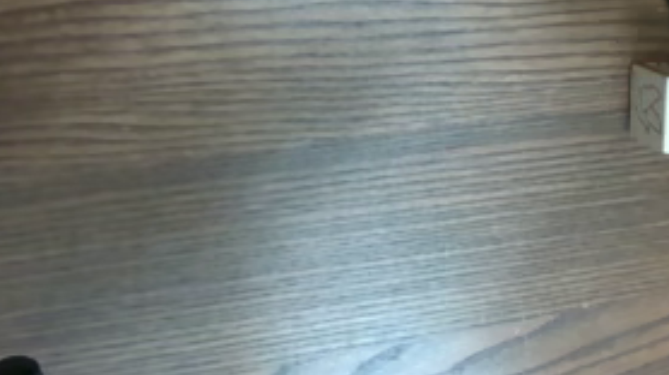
Prompt: How far off is the spot at (593,280) from the spot at (441,207)?
A: 4.5 cm
B: 14.1 cm
C: 8.0 cm
Response: C

Prompt: If you measured straight from the spot at (530,94) to the spot at (566,3) with a ruler, what would you get?
A: 3.8 cm
B: 1.8 cm
Response: A

Prompt: Range to the spot at (530,94)?
A: 17.8 cm
B: 10.6 cm
C: 30.1 cm
D: 50.9 cm
Response: C

Prompt: How far does the spot at (25,207) sit from the spot at (521,210)?
A: 34.8 cm
B: 18.5 cm
Response: B

